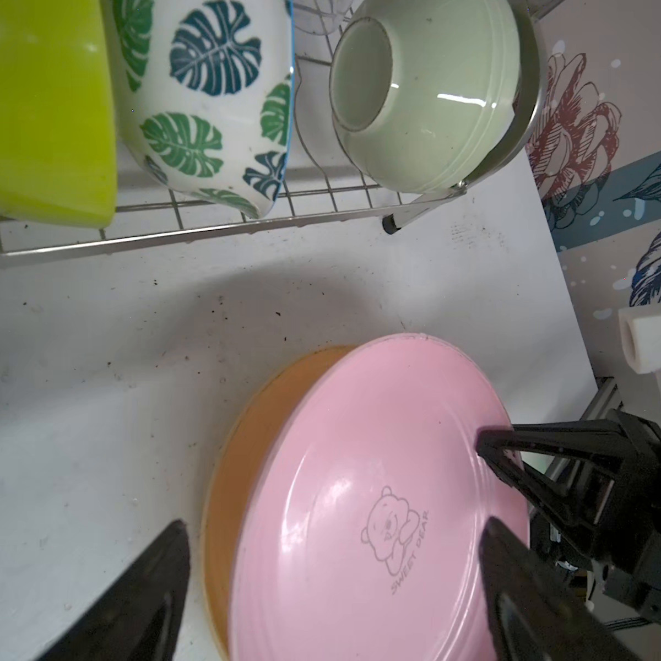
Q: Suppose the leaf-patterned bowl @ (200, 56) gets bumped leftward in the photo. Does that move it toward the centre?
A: no
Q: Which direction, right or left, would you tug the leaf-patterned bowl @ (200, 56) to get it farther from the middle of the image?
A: left
